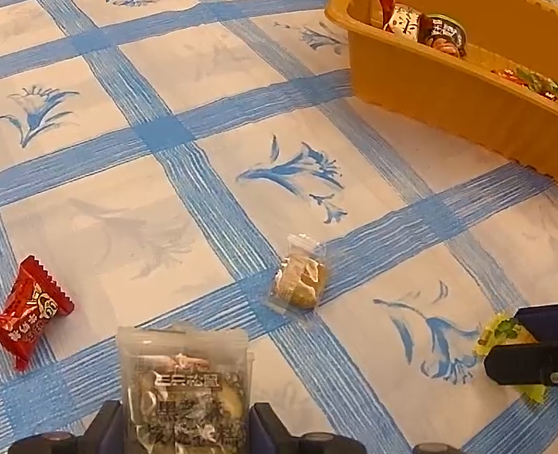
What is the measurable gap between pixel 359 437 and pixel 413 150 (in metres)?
0.19

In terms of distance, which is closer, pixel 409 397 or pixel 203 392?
pixel 203 392

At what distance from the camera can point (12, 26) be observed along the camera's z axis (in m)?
0.35

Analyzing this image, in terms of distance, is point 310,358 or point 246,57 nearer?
point 310,358

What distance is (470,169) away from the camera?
0.33 meters

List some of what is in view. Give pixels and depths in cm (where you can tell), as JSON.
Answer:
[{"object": "red candy", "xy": [27, 309], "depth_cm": 18.8}, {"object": "clear snack packet", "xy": [184, 395]}, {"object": "bin", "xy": [506, 114], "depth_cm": 30.9}, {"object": "tan candy", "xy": [301, 282], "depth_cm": 23.3}]

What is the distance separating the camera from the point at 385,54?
0.30 m

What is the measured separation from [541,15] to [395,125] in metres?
0.23

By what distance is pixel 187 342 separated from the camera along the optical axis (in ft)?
0.51

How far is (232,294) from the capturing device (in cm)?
23.4

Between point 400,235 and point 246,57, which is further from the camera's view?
point 246,57

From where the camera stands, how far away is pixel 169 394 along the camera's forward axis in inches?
5.68

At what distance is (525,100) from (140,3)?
0.30 meters

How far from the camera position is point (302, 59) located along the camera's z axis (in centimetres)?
37.2

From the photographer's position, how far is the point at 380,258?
26.4 cm

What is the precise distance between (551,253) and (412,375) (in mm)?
140

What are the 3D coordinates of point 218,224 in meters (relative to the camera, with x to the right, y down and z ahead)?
(-0.030, -0.001, 0.259)

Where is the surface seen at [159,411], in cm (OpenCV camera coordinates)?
(-3.3, 5.3, 14.1)
